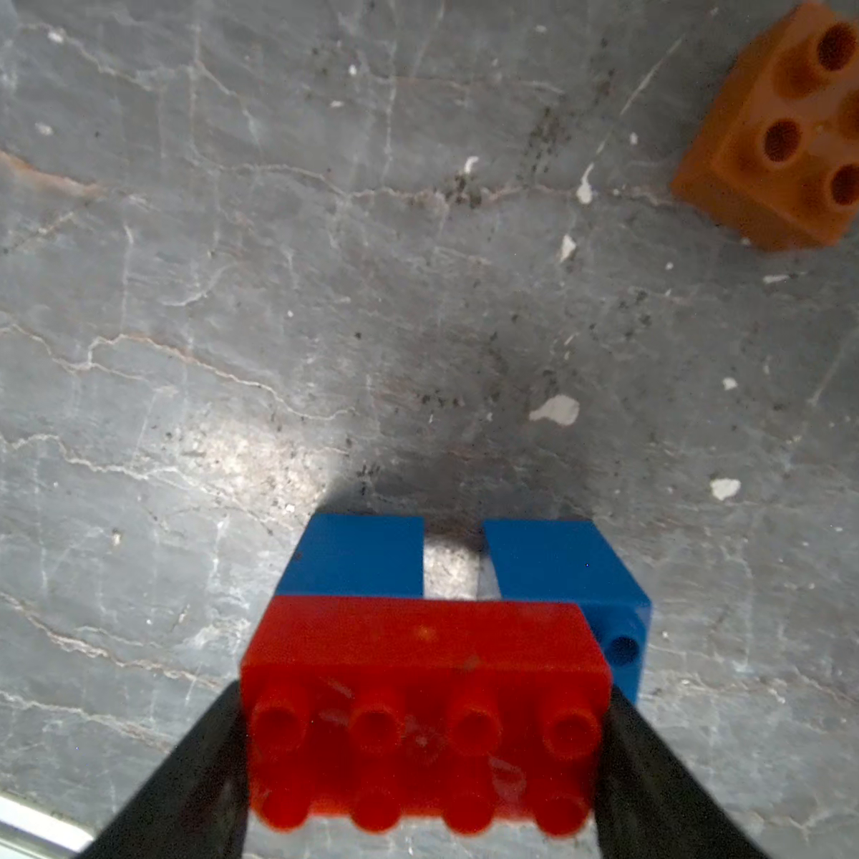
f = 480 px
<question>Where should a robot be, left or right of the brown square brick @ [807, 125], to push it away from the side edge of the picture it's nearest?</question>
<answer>right</answer>
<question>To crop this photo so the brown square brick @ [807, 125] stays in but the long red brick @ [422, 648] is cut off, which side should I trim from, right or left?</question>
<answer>left</answer>
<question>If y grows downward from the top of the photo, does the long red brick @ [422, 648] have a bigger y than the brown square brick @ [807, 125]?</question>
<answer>yes</answer>
